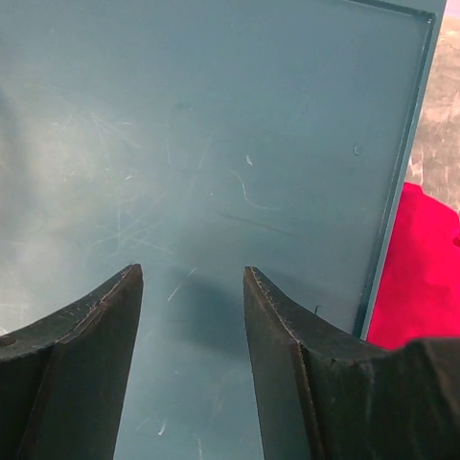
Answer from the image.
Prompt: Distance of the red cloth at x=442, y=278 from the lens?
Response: 27 cm.

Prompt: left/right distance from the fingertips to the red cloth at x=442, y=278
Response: Right 18 cm.

